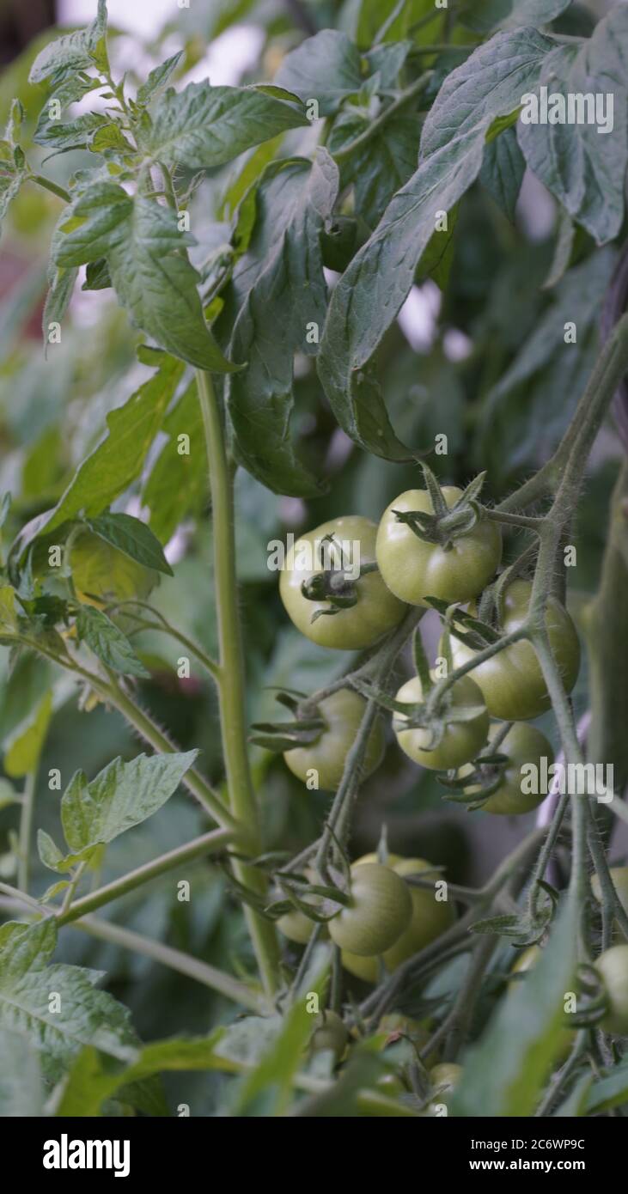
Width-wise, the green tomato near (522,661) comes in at 3.2 centimeters.
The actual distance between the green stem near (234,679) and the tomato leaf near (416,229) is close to 14.1 centimeters.
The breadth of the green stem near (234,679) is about 0.7 centimeters.
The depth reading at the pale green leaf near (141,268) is 37.8 centimeters.
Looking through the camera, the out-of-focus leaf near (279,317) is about 43.7 centimeters away.
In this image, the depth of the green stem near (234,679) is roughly 46.5 centimeters.
